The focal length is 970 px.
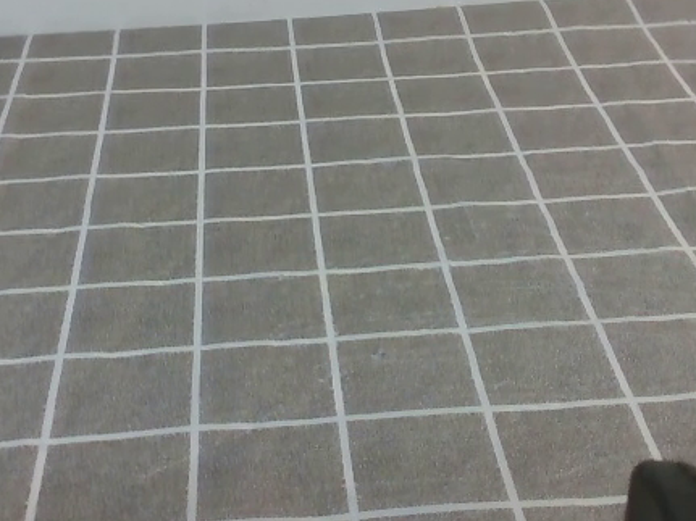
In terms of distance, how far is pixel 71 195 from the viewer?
45.2cm

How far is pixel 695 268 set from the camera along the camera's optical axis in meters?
0.412

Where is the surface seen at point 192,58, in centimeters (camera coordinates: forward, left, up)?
(56.4, 8.9, 11.7)

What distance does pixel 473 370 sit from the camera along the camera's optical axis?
0.362 metres

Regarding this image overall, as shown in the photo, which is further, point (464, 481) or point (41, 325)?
point (41, 325)

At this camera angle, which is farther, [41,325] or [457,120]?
[457,120]

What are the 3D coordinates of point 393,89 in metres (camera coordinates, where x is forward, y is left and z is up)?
(0.536, -0.025, 0.094)

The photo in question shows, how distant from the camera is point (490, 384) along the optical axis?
0.356 m

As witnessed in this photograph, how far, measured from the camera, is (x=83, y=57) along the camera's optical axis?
0.565 m

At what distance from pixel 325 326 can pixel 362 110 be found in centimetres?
17.5

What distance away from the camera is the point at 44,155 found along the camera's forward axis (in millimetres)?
480

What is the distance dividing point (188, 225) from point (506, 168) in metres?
0.155

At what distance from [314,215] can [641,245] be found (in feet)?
0.468

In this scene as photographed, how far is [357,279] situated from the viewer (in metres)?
0.404

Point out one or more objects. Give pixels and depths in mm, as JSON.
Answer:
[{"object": "checked cloth", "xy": [293, 305], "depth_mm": 391}]

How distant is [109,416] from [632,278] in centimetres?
21.7

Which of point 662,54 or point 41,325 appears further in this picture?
point 662,54

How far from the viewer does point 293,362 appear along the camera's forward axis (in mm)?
364
